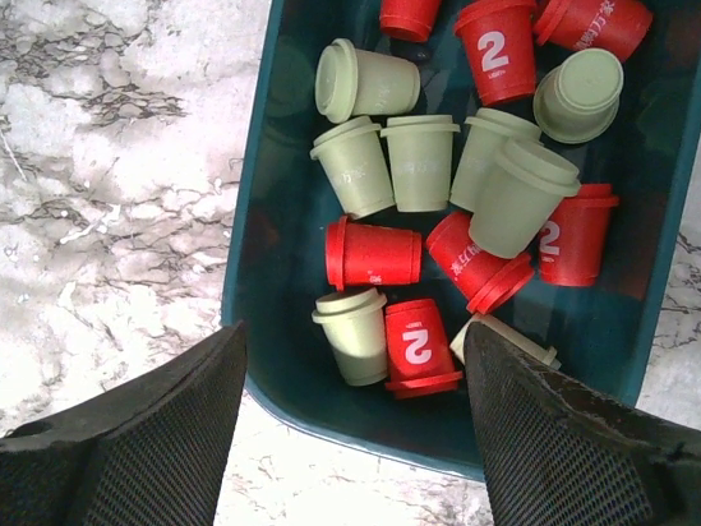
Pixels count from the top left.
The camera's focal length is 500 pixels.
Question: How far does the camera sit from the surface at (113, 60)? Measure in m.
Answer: 0.300m.

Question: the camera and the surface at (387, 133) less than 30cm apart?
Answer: Yes.

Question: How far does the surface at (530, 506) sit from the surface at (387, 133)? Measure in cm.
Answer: 17.3cm.

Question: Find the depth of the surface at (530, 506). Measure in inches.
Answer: 3.5in.

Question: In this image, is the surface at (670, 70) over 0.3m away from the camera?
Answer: No.

